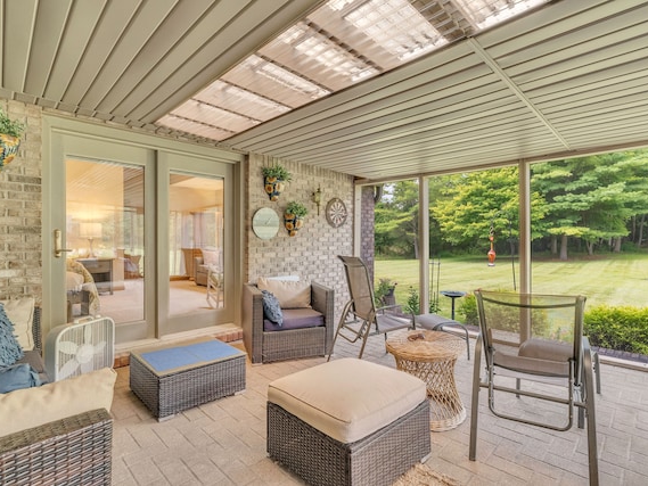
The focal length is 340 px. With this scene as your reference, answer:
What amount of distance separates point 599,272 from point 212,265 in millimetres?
5259

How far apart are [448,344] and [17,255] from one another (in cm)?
374

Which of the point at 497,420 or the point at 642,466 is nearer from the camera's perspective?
the point at 642,466

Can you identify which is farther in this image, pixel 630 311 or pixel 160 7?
pixel 630 311

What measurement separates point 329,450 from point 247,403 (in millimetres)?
1337

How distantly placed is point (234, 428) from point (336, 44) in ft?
8.71

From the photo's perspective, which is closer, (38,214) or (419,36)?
(419,36)

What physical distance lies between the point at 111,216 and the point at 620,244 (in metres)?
6.29

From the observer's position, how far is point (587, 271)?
4638 millimetres

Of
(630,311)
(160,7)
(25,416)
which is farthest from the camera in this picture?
(630,311)

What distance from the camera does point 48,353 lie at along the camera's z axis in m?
2.36

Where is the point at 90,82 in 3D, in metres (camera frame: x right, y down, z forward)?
(-1.77, -1.22, 2.62)

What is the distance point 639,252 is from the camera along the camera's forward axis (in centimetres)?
410

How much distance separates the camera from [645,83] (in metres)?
2.29

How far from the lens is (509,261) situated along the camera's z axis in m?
5.07

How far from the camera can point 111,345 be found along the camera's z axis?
2.65 m

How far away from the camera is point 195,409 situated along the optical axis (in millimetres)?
2699

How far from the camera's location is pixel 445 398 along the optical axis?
8.59 feet

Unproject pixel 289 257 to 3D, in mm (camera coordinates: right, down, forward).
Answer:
(-505, 222, 5072)

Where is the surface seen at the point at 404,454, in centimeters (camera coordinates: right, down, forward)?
(46, 119, 188)

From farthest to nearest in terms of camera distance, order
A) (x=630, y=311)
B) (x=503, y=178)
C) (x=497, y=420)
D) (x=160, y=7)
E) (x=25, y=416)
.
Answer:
1. (x=503, y=178)
2. (x=630, y=311)
3. (x=497, y=420)
4. (x=160, y=7)
5. (x=25, y=416)

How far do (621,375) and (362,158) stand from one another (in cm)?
381

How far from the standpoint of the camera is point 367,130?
136 inches
